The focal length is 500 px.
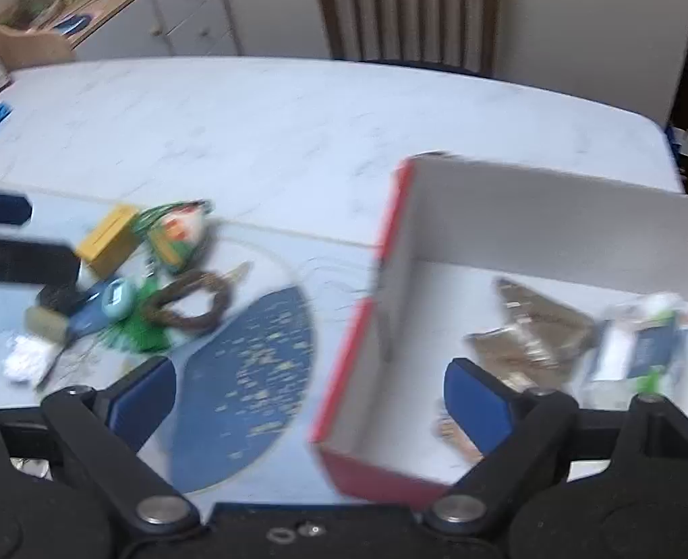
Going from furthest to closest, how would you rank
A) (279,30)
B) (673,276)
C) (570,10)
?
(279,30) → (570,10) → (673,276)

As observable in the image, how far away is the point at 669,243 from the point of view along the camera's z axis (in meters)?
0.32

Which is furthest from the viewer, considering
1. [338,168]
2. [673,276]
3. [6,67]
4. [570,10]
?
[570,10]

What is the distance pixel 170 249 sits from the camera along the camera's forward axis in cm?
42.5

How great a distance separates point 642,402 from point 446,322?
0.984 feet

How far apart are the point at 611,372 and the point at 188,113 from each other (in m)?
0.57

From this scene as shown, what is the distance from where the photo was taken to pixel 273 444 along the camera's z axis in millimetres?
344

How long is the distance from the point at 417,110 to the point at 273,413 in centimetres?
37.7

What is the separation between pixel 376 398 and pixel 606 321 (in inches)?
7.30

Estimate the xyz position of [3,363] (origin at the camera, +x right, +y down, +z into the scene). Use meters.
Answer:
(-0.330, 0.088, 0.405)

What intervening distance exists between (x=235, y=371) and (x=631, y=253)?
0.32 metres

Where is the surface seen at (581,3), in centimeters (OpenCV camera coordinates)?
(60.8, -67.6, 101.5)

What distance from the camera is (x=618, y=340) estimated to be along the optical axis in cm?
32.8

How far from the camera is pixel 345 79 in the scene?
61.3 cm

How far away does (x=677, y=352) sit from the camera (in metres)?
0.28

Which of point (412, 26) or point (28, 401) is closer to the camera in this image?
point (28, 401)

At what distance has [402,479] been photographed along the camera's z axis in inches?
8.79

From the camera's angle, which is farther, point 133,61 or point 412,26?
point 412,26

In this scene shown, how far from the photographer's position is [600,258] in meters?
0.36

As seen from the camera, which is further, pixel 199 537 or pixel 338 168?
pixel 338 168

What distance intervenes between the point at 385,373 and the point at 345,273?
4.00 inches

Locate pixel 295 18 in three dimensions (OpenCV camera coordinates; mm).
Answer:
(-132, -746, 1298)

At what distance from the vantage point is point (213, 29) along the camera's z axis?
1.27 metres
